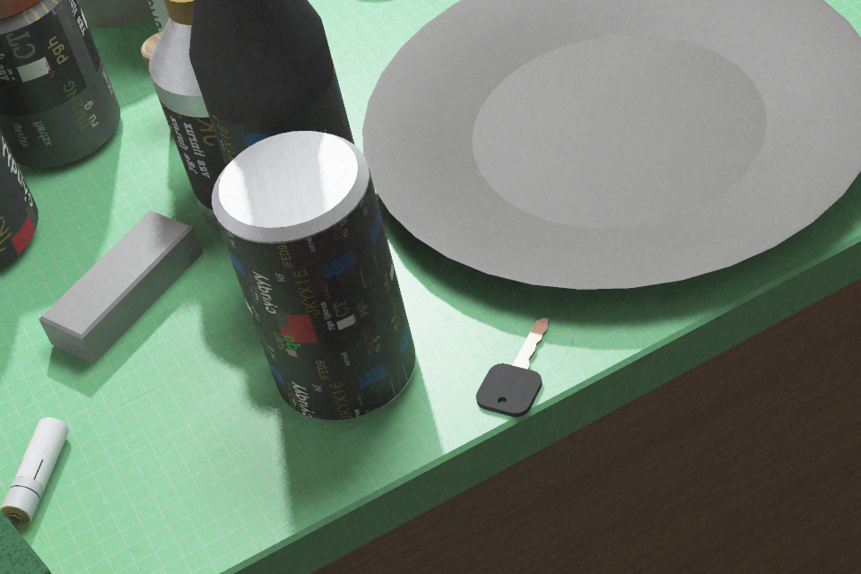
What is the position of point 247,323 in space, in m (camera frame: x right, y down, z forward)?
(-0.089, 0.018, 0.740)

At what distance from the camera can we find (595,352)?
69.1 cm

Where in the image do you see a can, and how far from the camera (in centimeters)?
[317, 273], 61.6 centimeters

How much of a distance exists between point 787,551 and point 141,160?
108.0 centimetres

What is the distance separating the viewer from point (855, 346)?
1.875 meters

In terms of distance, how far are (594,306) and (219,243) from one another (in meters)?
0.201

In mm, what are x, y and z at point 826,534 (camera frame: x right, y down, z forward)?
(441, 276, 1698)

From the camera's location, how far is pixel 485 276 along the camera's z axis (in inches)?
28.97

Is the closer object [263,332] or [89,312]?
[263,332]

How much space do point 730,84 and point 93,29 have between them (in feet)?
1.289

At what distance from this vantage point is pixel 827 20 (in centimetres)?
79.8

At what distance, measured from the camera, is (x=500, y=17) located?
854 mm

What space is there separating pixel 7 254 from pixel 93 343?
0.091m

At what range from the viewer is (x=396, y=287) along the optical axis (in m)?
0.665

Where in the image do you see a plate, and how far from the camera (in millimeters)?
(616, 134), 786 millimeters

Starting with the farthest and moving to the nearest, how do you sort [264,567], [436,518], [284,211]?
[436,518]
[264,567]
[284,211]

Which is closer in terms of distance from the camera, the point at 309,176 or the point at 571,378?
the point at 309,176

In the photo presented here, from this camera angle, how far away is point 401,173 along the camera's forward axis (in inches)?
30.44

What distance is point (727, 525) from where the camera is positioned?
172.8 centimetres
